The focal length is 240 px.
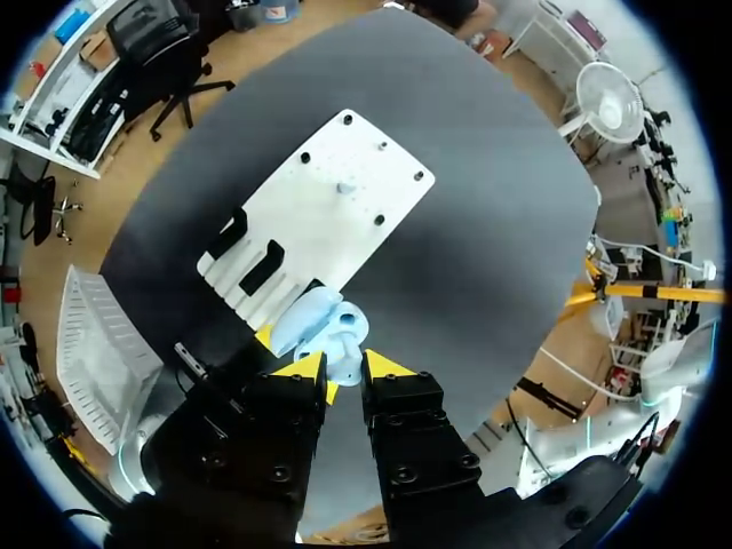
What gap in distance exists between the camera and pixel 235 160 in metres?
0.281

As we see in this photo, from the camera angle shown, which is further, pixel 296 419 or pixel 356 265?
pixel 356 265

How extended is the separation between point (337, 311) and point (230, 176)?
260mm

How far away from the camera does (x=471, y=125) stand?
0.306 m

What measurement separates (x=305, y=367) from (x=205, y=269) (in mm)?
244

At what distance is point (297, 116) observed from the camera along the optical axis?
0.287 m

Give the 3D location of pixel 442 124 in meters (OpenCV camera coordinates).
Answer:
(0.135, -0.215, 0.302)

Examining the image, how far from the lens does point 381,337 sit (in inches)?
11.32

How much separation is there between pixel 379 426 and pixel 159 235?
370 millimetres

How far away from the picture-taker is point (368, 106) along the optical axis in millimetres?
294

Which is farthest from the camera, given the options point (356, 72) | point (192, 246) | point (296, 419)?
point (356, 72)

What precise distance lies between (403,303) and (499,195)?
0.724 ft

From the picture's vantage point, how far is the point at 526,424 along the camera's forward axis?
0.342 m

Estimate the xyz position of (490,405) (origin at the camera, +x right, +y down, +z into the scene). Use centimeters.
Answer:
(22.4, 22.6, 29.9)

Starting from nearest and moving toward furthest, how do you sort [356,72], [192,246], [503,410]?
[192,246] → [356,72] → [503,410]

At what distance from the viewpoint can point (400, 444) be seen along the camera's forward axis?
58mm

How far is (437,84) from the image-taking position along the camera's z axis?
30.5cm

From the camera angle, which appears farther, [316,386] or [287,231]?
[287,231]

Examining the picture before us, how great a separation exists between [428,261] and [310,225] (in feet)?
0.494

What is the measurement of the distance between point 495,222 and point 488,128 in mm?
168

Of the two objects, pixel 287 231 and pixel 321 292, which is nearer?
pixel 321 292

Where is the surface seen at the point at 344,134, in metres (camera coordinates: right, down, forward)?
(-0.010, -0.173, 0.285)

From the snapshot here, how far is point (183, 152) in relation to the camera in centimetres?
27.6
